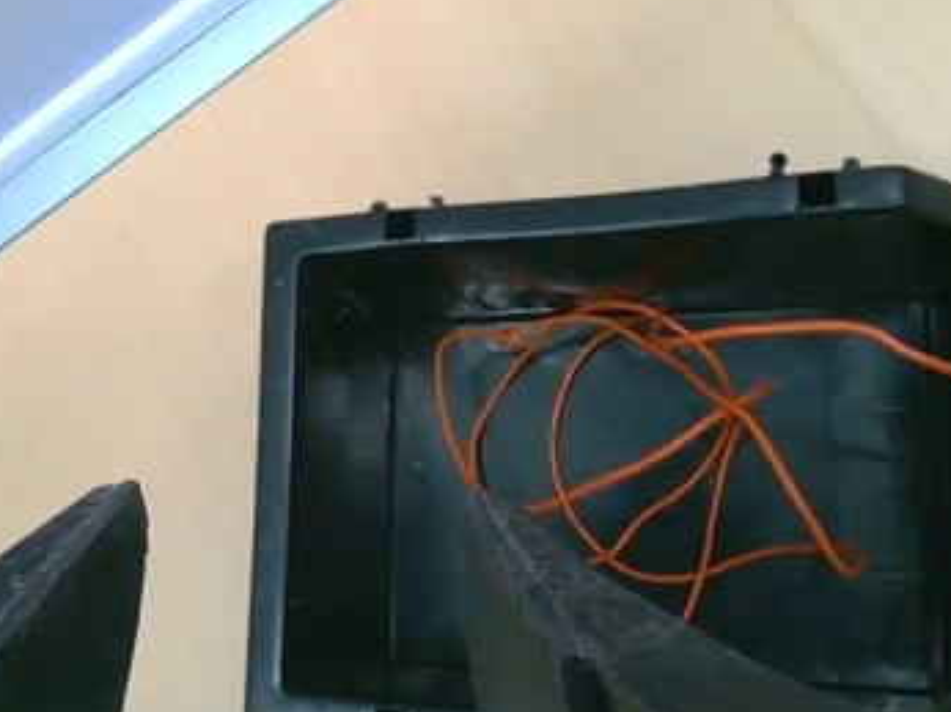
Is the black bin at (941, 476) inside 0.4 m of the manipulator's finger tips? Yes
